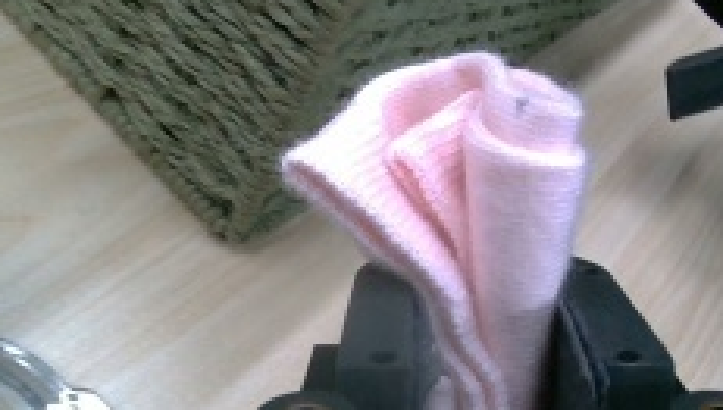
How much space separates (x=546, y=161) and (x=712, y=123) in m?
0.335

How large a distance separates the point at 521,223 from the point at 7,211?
0.149 metres

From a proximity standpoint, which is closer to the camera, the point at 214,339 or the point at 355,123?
the point at 355,123

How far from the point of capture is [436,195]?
0.283 ft

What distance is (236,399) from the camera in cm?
17.5

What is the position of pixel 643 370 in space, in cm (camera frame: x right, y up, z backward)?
(3.1, -1.8, -7.0)

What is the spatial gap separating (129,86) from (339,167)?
12.7 centimetres

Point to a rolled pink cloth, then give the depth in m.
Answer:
[477, 205], 0.084 m

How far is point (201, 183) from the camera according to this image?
0.624 ft

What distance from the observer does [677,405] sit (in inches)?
2.69

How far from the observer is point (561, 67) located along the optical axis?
330 millimetres

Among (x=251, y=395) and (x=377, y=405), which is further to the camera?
(x=251, y=395)

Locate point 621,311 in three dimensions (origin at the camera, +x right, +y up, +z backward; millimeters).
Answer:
(33, -13, -83)

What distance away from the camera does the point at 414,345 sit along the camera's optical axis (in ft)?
0.262

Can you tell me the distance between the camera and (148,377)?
170 mm

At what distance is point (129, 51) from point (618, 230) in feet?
0.649

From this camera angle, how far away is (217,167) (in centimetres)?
18.6

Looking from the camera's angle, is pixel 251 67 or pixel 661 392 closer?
pixel 661 392
